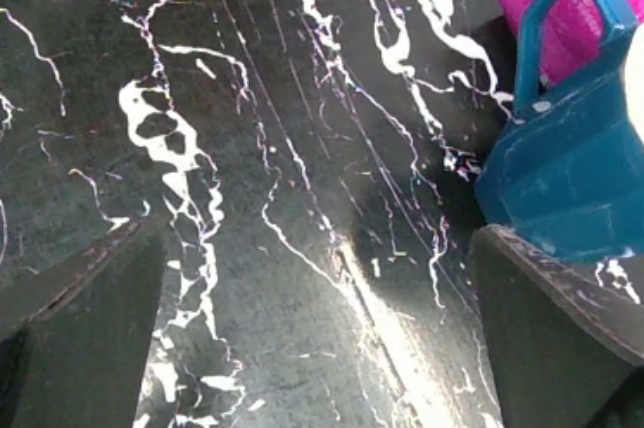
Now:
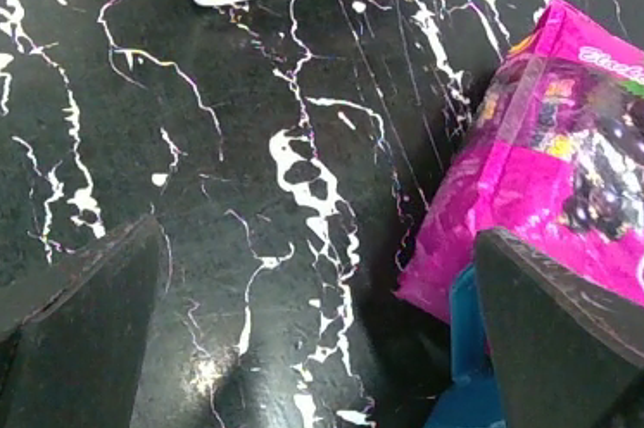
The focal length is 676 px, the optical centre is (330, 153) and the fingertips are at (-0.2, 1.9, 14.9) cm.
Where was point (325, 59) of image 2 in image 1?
[181, 4]
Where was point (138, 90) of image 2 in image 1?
out of view
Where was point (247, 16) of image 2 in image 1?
out of view
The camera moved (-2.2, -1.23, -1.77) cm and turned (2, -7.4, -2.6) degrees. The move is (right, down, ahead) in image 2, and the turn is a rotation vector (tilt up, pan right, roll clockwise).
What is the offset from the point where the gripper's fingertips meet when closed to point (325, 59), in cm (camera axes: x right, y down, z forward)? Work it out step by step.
Same point in image 1: (181, 4)
Lens distortion: small
Without the rotation = (181, 4) rotated by (-2, 7.4, 2.6) degrees = (277, 27)
Disparity in x = 277 - 325 = -48 px
Pixels from centre = 277 - 330 = -53 px
Depth = (focal length · move right - pixels from centre · move ahead) / disparity = (676 · (-2.2) - (-53) · (-1.77)) / (-48) = (-1487.2 - 93.81) / (-48) = -1581.01 / (-48) = 32.9 cm
Right of the camera = (x - centre x) · depth / focal length = (325 - 330) · 32.9 / 676 = -0.2 cm
Down from the camera = (y - centre y) · depth / focal length = (59 - 153) · 32.9 / 676 = -4.6 cm
Offset = (right, down, depth) - fingertips = (-0.2, -4.6, 32.9) - (-0.2, 1.9, 14.9) = (0.0, -6.5, 18.0) cm
Between the fingers? no
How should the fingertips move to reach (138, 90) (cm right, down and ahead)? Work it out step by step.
Same point in image 1: out of view, so can't triangulate
Depth by eye ≈ 29.2 cm
Right of the camera = (x - centre x) · depth / focal length = (138 - 330) · 29.2 / 676 = -8.3 cm
Down from the camera = (y - centre y) · depth / focal length = (90 - 153) · 29.2 / 676 = -2.7 cm
Offset = (right, down, depth) - fingertips = (-8.3, -2.7, 29.2) - (-0.2, 1.9, 14.9) = (-8.1, -4.6, 14.3) cm
Between the fingers? no
